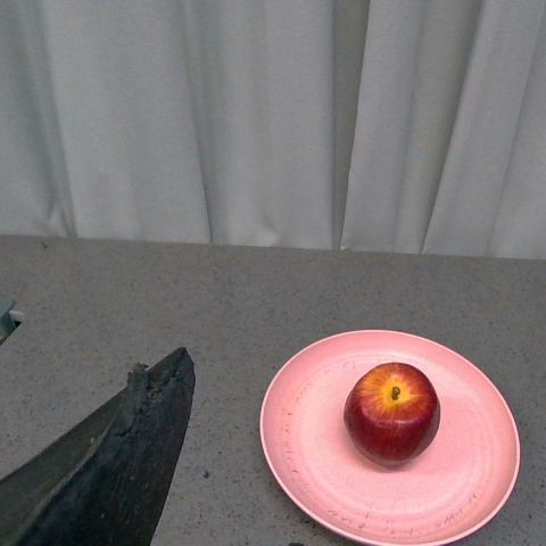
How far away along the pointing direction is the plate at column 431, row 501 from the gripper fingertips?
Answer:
14.8 centimetres
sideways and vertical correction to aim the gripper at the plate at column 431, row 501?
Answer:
6.8 centimetres to the right and 27.1 centimetres down
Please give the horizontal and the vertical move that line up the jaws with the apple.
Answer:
3.6 centimetres to the right and 19.7 centimetres down
